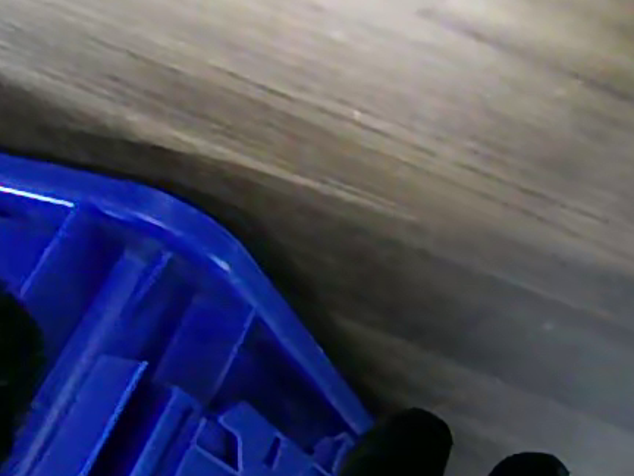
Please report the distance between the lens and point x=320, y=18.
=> 5.8 inches.
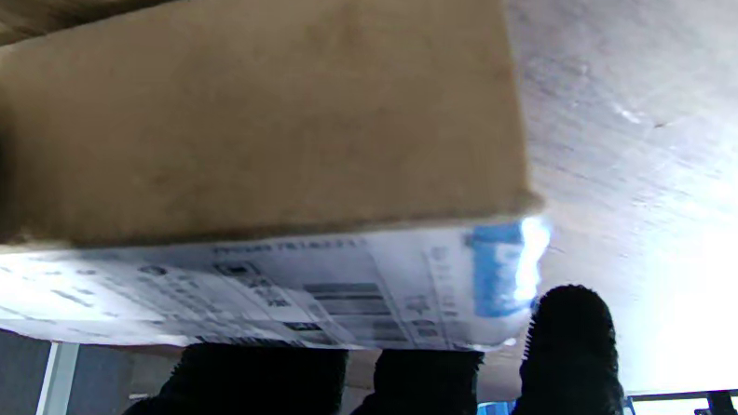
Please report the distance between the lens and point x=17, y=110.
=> 3.0 inches.
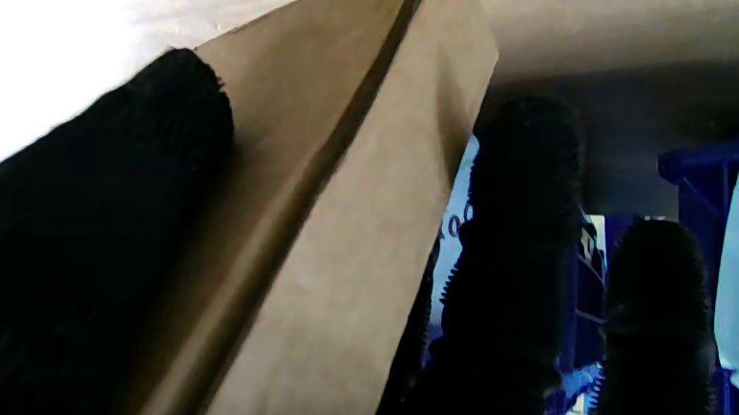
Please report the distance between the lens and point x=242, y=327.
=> 2.9 inches.
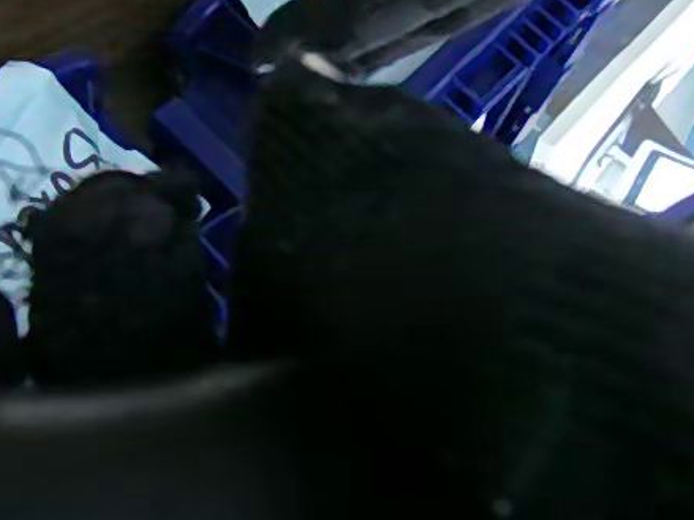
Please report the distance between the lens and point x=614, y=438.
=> 2.8 inches.
